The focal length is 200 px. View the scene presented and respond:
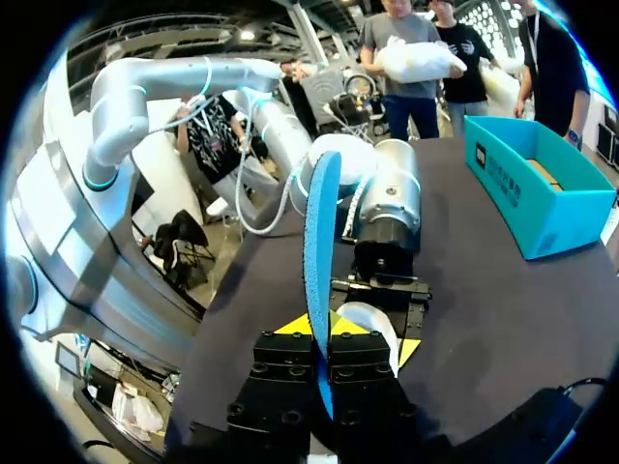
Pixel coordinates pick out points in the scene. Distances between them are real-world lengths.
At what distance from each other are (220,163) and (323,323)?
152.1cm

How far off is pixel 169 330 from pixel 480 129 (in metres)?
1.036

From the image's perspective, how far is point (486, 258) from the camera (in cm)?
25.8

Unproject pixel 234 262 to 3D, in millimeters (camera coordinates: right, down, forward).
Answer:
(-227, 63, 485)

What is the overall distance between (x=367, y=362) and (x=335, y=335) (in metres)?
0.020

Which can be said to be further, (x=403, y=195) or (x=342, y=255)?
(x=342, y=255)

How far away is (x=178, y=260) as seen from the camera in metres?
1.524

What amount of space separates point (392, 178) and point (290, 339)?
0.280 meters

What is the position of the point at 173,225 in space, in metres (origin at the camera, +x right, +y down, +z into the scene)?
(-1.435, -0.117, 1.572)

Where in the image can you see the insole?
[322, 221]

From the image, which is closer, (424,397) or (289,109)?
(424,397)

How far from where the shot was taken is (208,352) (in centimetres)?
30.9

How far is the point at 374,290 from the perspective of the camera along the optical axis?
0.807ft

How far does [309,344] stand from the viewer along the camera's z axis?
8.2 centimetres

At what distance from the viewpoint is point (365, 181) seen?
314 mm

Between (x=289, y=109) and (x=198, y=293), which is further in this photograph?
(x=198, y=293)

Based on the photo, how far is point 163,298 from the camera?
1.773 feet

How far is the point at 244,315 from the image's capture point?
35.2 cm
